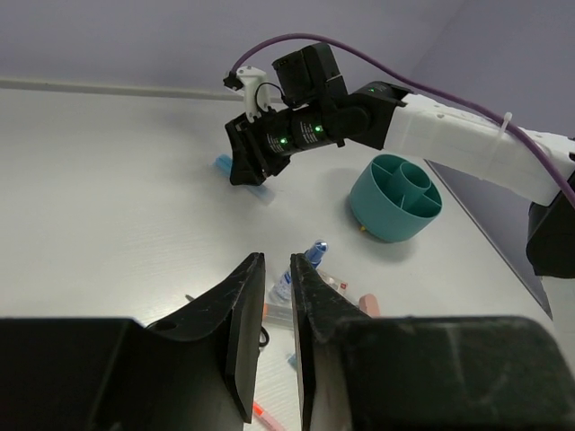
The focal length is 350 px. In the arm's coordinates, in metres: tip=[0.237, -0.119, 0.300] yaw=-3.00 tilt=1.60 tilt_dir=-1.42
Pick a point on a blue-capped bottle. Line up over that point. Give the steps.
Blue-capped bottle: pixel (280, 292)
Spot straight below the gripper: (177, 409)
Error right in the image ~ 0.109 m
Error up in the image ~ 0.155 m
Image right, in the arm's axes = (cos(yaw), sin(yaw)) = (cos(-3.00), sin(-3.00)) = (-0.990, -0.141)
Image up, in the arm's axes = (-sin(yaw), cos(yaw)) = (0.141, -0.990)
Move = error right * image right + error up * image up = 0.109 * (-0.990, -0.141) + 0.155 * (0.141, -0.990) = (-0.086, -0.169) m
Goal = tip + move = (0.237, -0.119) + (-0.086, -0.169) = (0.151, -0.288) m
Length of the move = sqrt((-0.086)**2 + (-0.169)**2) = 0.190 m
Lined up already (within 0.02 m)? 0.190 >= 0.02, so no
